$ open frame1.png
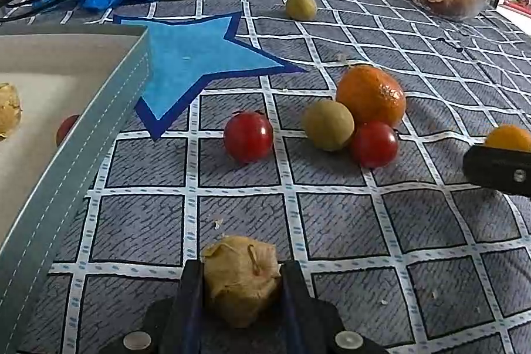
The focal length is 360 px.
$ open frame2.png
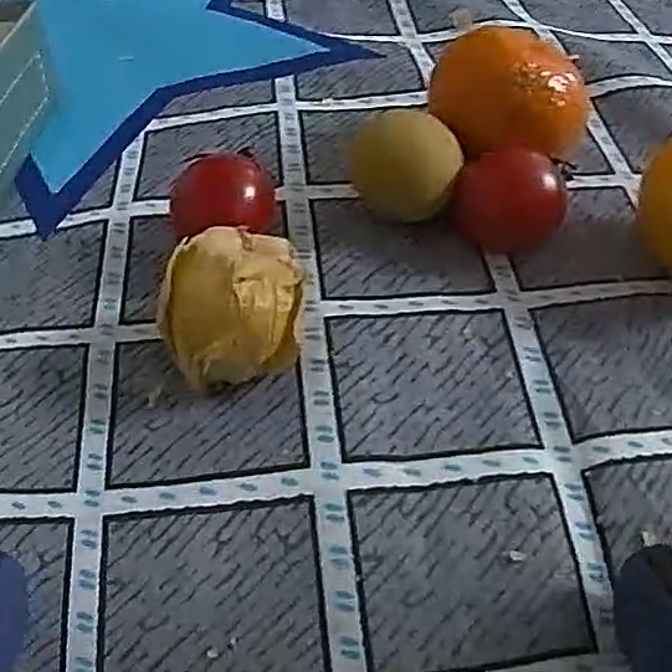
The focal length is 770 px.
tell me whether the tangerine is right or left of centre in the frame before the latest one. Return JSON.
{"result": "right"}
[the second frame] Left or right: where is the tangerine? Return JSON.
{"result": "right"}
